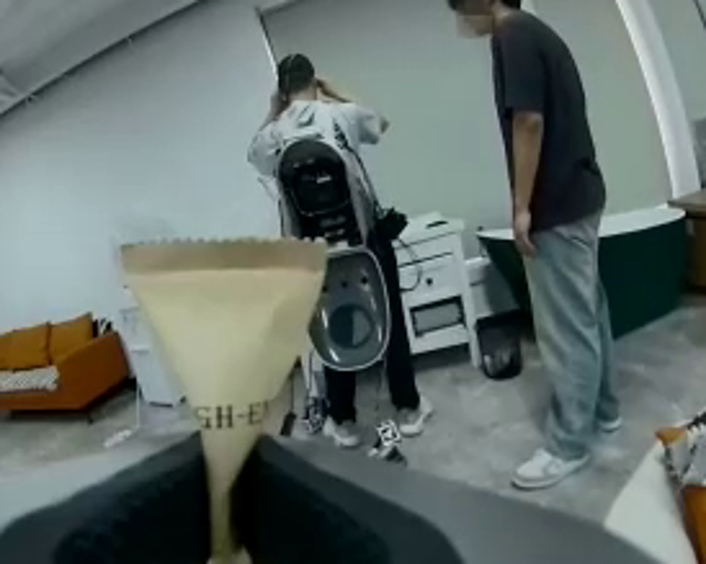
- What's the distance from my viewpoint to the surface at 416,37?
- Roughly 246.7 centimetres from the viewpoint.
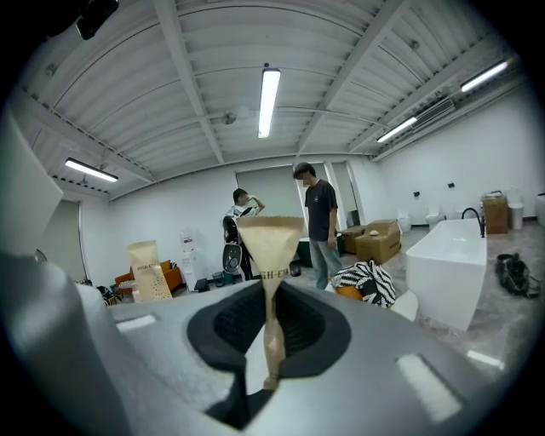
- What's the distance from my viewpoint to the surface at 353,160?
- Roughly 361.4 centimetres from the viewpoint.
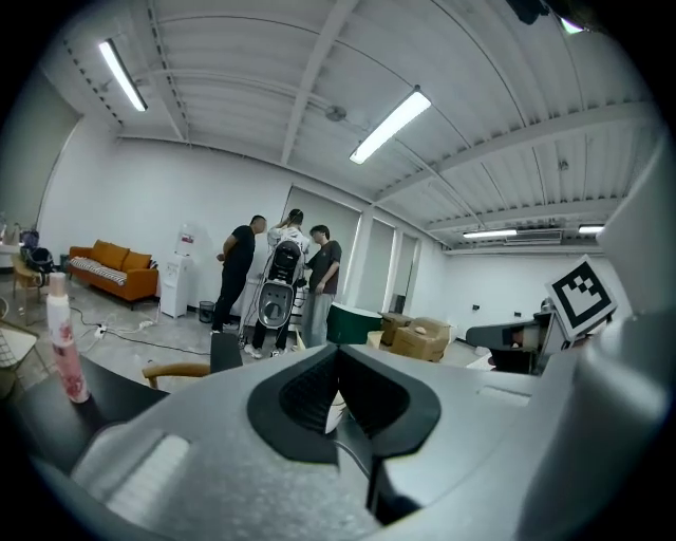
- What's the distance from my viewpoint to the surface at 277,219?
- Roughly 263.3 centimetres from the viewpoint.
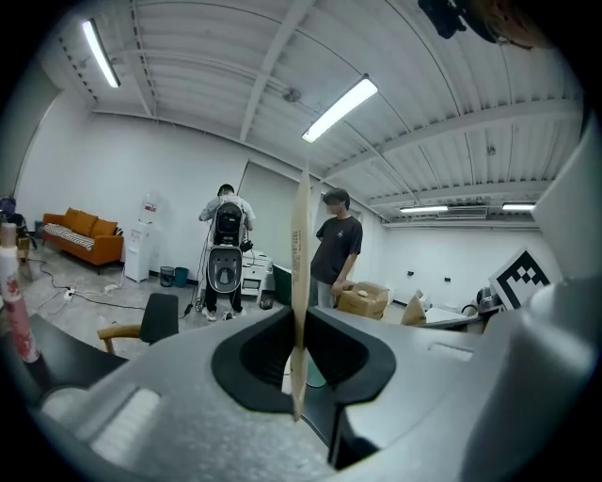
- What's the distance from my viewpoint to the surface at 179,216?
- Roughly 198.7 centimetres from the viewpoint.
